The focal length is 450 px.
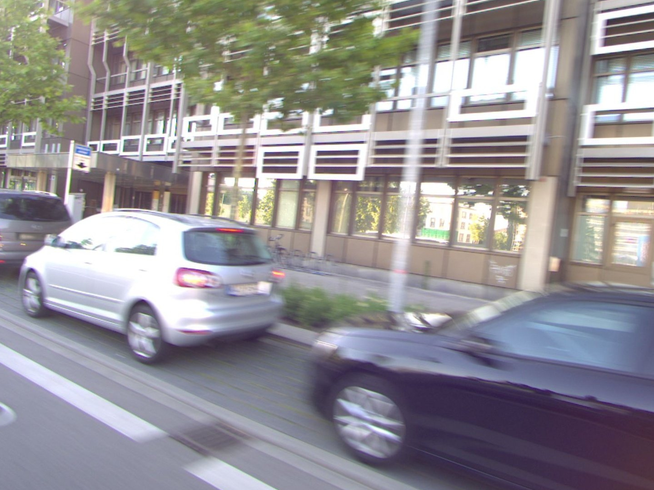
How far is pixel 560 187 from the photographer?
1142cm

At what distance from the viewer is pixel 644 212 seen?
12.3 meters

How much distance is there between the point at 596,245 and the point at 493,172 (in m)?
4.02

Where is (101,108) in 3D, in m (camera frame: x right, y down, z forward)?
(-15.07, -8.83, 31.65)

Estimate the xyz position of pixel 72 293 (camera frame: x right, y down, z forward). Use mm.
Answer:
(-3098, 570, 5749)

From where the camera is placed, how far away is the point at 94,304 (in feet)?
18.1

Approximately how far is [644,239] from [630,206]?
993 mm

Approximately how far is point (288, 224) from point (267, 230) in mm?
924

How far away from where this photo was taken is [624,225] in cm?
1252

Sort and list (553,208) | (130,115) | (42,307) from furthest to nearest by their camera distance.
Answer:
(130,115) → (553,208) → (42,307)

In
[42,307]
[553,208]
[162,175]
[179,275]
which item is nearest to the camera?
[179,275]

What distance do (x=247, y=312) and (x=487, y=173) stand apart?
9539 millimetres

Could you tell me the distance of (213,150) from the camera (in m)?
18.6

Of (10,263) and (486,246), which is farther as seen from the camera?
(486,246)

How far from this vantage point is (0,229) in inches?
336

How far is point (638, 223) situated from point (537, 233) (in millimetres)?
3456

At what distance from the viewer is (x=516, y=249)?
1208 centimetres

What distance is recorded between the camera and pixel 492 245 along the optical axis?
489 inches

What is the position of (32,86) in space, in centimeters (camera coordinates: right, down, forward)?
(-959, -500, 1561)

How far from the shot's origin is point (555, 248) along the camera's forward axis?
1176 cm

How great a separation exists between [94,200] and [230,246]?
3043 cm

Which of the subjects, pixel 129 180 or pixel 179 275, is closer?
pixel 179 275

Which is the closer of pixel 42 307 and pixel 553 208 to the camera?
pixel 42 307
